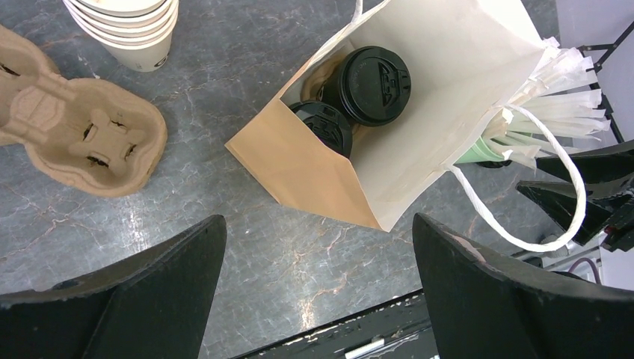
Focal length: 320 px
How much farther forward along the gripper's pointing direction is the bag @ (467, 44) than the fingertips? Answer in a sentence. That'd be 0.209 m.
How much farther forward along the gripper's pointing direction is the brown cup carrier than the fingertips? Answer in a sentence. That'd be 0.181 m.
In the left-right direction, how far is the bag from the fingers? Tell me briefly. 0.140 m right.
gripper has to go left to reach the brown cup carrier? yes
